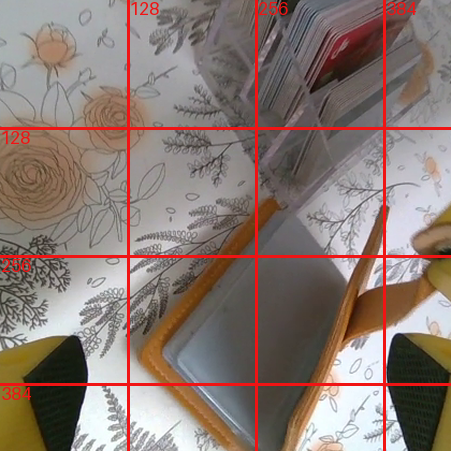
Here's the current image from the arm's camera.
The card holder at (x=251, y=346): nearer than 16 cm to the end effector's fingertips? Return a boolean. true
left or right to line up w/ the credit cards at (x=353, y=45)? right
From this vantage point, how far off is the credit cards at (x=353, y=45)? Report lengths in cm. 18.7 cm
